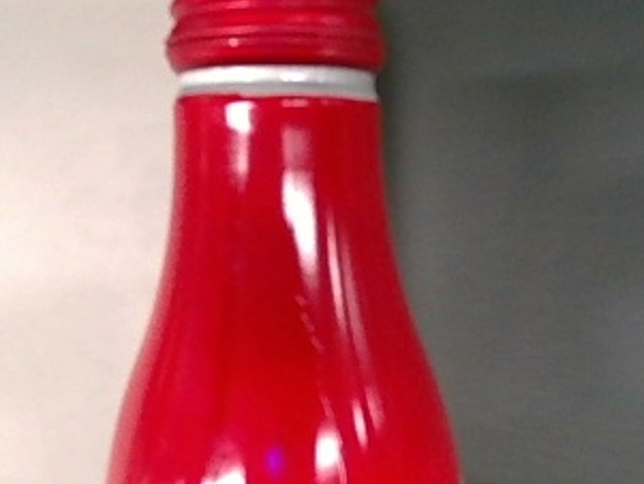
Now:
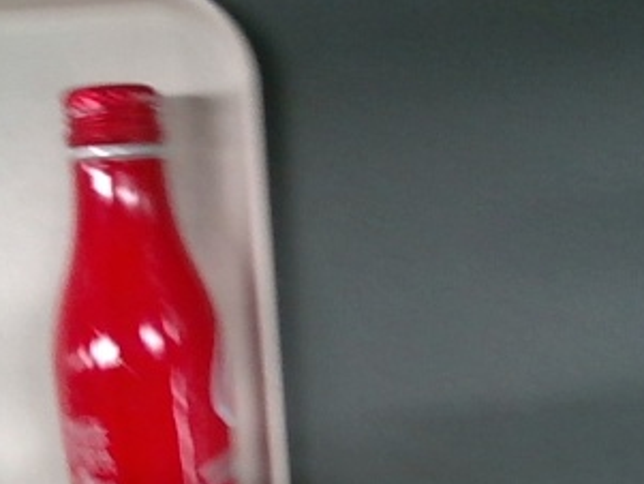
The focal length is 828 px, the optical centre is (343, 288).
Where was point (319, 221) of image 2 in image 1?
[458, 239]
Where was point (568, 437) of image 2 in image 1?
out of view
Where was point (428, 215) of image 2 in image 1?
[597, 233]
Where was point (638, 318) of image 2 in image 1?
out of view
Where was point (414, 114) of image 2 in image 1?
[583, 104]
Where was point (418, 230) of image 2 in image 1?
[583, 252]
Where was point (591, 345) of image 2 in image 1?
out of view
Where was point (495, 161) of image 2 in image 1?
out of view
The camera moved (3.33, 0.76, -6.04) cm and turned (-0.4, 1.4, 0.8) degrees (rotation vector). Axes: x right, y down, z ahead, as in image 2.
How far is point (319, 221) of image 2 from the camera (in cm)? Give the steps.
Same point in image 1: (458, 239)
Lens distortion: small
With the camera's turn undone = (458, 239) rotated by (0.4, -1.4, -0.8) degrees = (437, 232)
Shift in x = 437 - 319 = 118 px
Pixels from centre = 437 - 343 = 94 px
Depth = (focal length * move right - pixels from centre * move ahead) / shift = (828 * 3.33 - 94 * (-6.04)) / 118 = (2757.24 - (-567.76)) / 118 = 3325 / 118 = 28.2 cm
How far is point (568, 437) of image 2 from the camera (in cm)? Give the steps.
Same point in image 1: out of view, so can't triangulate
Depth ≈ 29.5 cm
